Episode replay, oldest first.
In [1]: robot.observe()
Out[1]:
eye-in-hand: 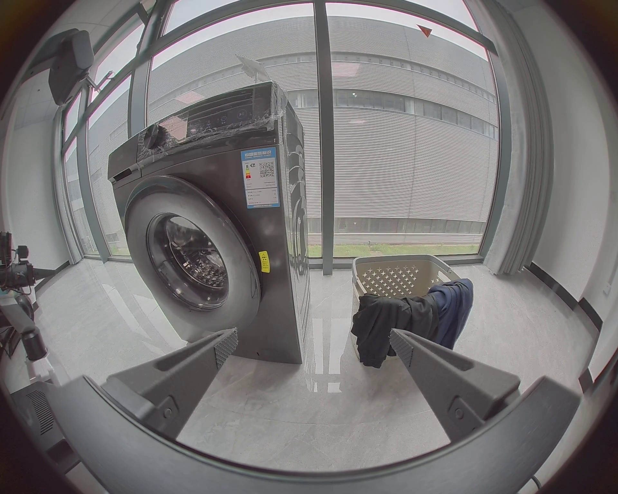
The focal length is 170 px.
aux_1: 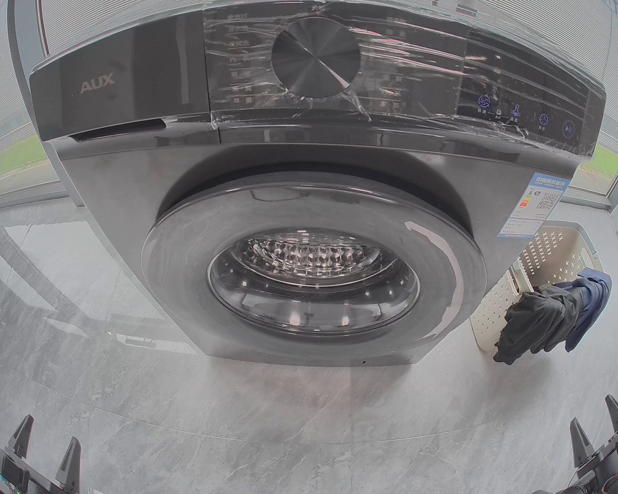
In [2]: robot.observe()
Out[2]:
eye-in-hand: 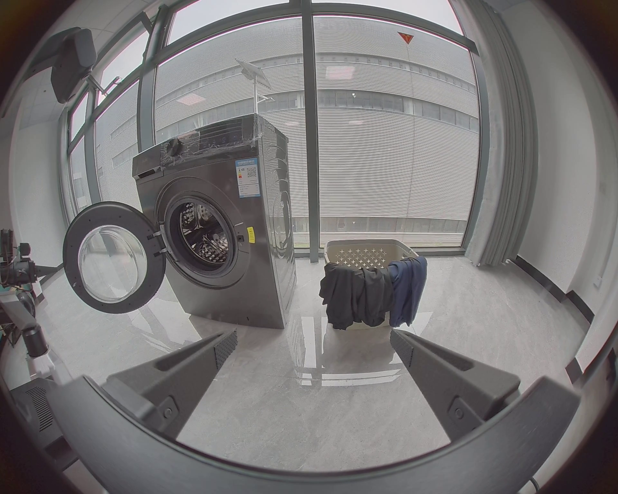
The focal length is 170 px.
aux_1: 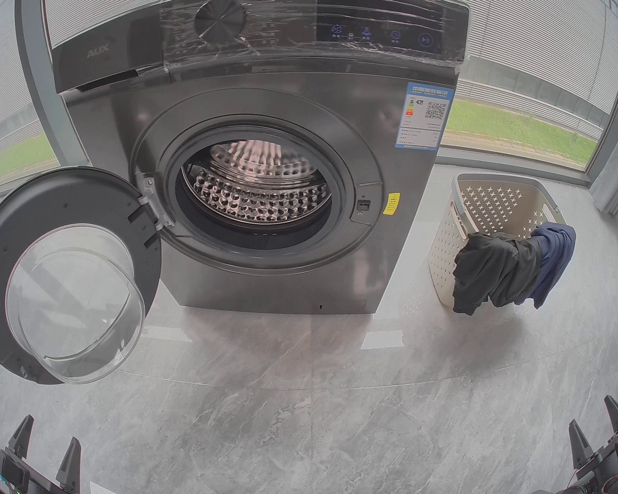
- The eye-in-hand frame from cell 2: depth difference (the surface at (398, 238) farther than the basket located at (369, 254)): 534 millimetres.
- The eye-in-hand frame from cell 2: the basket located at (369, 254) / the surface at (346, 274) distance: 319 millimetres.
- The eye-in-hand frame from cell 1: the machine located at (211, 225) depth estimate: 298 millimetres.
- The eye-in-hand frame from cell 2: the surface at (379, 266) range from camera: 825 millimetres.
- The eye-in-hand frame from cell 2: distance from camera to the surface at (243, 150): 402 millimetres.
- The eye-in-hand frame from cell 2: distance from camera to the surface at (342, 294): 550 millimetres.
